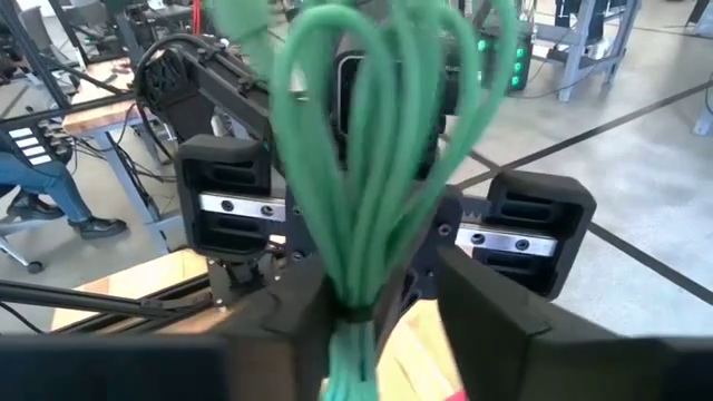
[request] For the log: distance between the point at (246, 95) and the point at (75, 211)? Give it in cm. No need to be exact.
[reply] A straight line from the point at (246, 95) to the point at (75, 211) would be 228 centimetres long.
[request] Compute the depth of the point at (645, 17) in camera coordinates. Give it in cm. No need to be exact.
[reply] The point at (645, 17) sits 466 centimetres from the camera.
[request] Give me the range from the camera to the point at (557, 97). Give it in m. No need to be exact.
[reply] The distance from the camera to the point at (557, 97) is 3.12 metres.
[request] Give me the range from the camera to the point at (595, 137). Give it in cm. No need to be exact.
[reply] In camera coordinates, the point at (595, 137) has a depth of 255 centimetres.
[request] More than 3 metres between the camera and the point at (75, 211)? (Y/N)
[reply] N.
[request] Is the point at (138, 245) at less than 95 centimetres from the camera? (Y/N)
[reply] N.
